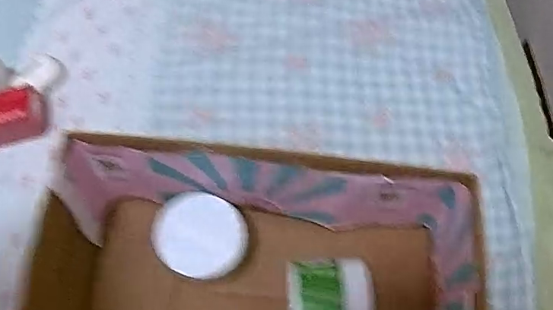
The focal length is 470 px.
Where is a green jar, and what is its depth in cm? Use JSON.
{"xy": [328, 302], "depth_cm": 30.4}
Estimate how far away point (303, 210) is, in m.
0.370
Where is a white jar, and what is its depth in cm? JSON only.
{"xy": [199, 235], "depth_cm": 35.2}
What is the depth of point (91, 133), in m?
0.333
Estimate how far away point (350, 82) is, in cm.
43.7
